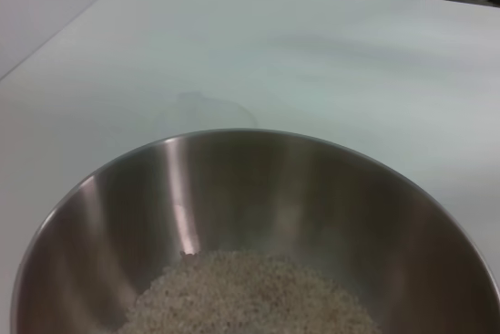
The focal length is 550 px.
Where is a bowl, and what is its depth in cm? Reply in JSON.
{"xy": [191, 188], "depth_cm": 35.6}
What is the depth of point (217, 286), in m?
0.355
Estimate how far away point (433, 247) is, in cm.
30.3
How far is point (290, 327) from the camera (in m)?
0.334
